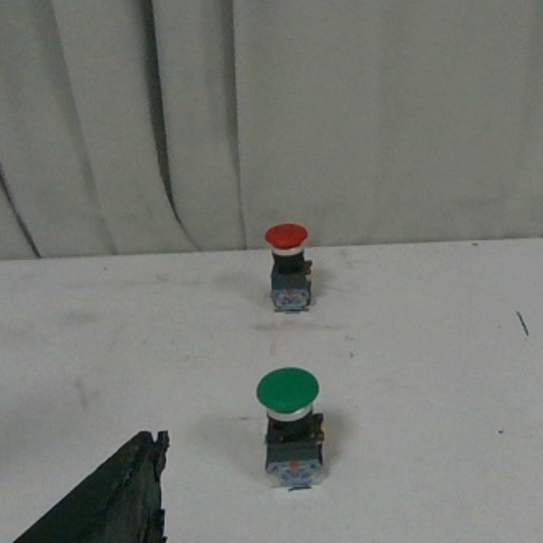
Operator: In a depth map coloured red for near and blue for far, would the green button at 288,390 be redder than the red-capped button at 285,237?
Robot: Yes
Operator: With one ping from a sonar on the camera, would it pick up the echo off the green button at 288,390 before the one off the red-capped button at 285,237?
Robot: Yes
